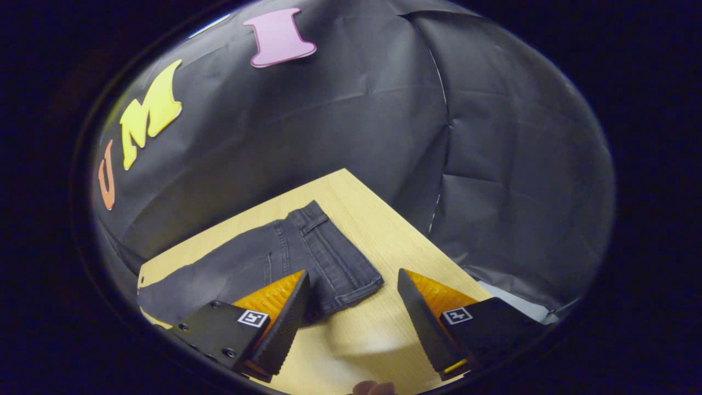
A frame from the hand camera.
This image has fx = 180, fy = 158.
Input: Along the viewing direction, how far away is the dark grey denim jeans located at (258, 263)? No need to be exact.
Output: 21 cm
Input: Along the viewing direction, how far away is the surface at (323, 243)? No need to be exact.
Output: 21 cm
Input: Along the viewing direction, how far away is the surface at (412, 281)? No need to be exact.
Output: 12 cm
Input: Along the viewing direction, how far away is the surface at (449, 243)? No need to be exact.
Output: 77 cm
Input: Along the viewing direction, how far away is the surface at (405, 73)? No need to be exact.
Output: 37 cm
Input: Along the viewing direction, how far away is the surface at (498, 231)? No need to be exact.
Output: 53 cm
